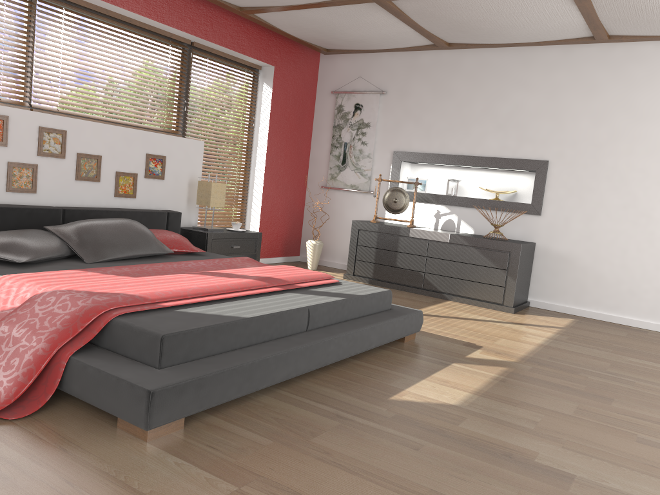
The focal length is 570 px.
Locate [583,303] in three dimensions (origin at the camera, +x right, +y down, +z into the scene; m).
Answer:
(2.29, 0.51, 5.16)

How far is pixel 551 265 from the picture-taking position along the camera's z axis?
5298 mm

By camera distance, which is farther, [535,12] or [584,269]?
[584,269]

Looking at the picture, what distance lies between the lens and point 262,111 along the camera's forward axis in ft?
20.0

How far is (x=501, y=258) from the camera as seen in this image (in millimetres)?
4986

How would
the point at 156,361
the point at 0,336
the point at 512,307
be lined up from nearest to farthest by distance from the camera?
the point at 156,361
the point at 0,336
the point at 512,307

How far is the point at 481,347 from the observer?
11.9ft

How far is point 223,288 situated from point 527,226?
353cm

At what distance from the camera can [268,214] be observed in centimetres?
625

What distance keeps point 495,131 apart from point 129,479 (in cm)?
481

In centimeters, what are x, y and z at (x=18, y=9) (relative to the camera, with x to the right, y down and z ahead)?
(-215, -164, 394)

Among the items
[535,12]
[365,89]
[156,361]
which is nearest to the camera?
[156,361]

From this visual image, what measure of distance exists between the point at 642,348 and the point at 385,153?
3.17 m

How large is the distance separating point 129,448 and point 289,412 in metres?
0.65

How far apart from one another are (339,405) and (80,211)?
261 centimetres

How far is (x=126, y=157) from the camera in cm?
451

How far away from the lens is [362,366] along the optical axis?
9.77 ft

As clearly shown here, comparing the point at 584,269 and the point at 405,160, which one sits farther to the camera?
the point at 405,160

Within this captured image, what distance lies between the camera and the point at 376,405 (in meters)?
2.45

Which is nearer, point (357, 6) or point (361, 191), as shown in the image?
point (357, 6)

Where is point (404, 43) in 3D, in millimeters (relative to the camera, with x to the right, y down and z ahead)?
(718, -1968, 5514)

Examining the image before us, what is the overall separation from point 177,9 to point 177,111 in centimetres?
88

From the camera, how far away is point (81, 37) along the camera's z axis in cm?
442
